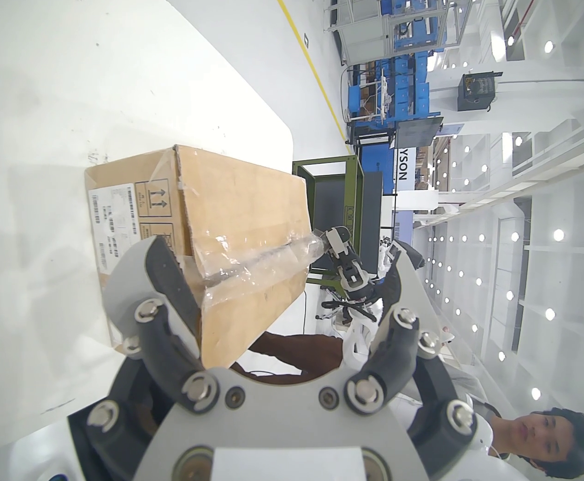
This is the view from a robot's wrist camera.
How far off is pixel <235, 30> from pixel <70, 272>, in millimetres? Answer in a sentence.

I'd say 1860 mm.

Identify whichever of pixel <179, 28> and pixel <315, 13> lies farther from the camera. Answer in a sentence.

Pixel <315, 13> is further.

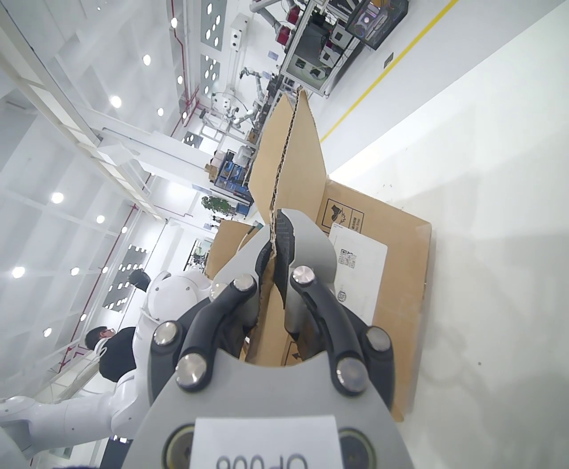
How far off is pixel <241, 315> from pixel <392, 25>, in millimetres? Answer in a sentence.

I'd say 3166 mm.

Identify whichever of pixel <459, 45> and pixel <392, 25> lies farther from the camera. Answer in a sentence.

Pixel <392, 25> is further.

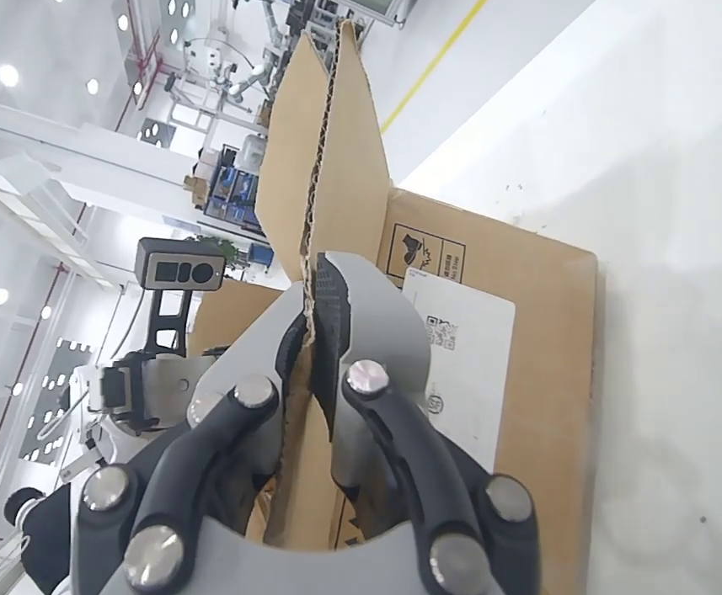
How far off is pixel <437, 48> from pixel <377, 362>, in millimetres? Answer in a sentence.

I'd say 2991 mm.

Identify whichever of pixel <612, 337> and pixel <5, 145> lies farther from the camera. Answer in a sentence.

Pixel <5, 145> is further.

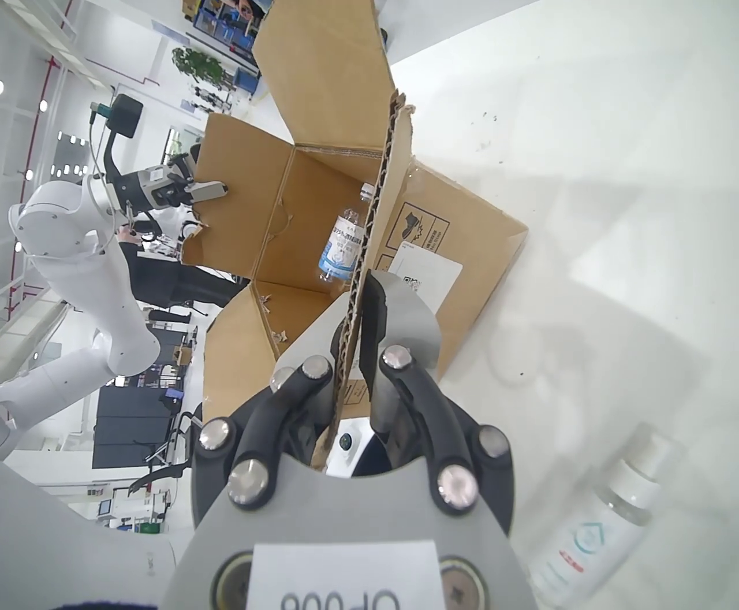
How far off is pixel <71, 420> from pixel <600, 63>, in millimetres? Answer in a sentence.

I'd say 8142 mm.

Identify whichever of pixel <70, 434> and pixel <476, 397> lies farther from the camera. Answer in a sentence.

Pixel <70, 434> is further.

